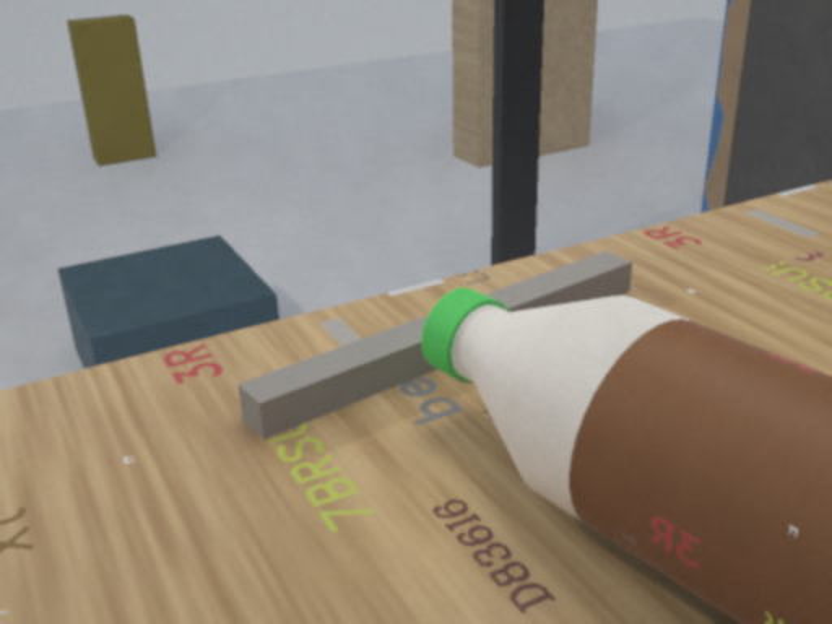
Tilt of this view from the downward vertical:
63 degrees
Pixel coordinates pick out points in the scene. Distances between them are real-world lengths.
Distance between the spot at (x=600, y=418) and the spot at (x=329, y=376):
120 mm
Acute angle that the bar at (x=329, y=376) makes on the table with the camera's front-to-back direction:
54 degrees
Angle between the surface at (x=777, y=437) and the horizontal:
32 degrees
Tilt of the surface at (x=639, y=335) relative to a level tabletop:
11 degrees
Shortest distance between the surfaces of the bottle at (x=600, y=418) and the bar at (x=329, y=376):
26 mm
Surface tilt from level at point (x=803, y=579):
75 degrees
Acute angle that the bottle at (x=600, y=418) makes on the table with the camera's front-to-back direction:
39 degrees
